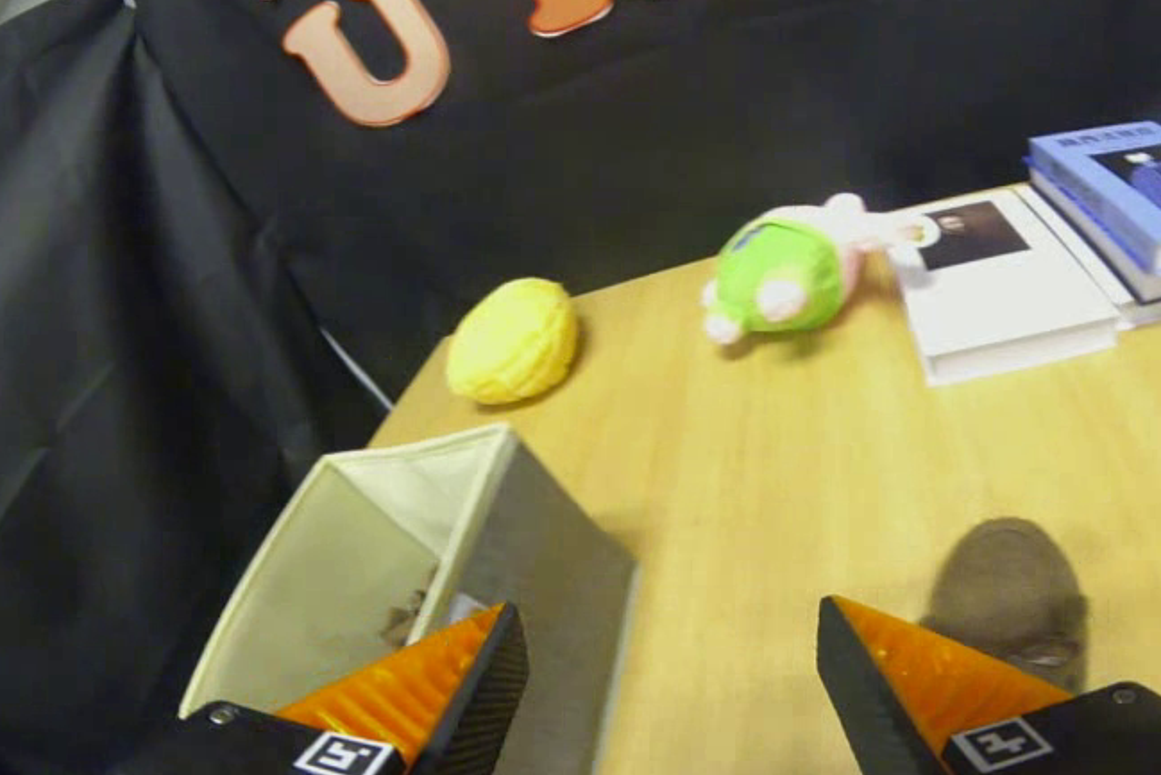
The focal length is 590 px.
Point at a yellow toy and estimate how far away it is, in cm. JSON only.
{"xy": [517, 330], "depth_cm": 61.9}
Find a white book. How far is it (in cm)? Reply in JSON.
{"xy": [1011, 312], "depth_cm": 40.1}
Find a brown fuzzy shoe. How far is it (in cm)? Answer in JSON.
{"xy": [1002, 607], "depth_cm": 21.9}
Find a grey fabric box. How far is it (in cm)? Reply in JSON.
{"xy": [414, 539], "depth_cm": 41.7}
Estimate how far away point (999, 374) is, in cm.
40.4
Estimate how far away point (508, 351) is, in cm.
61.1
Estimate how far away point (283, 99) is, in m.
0.75
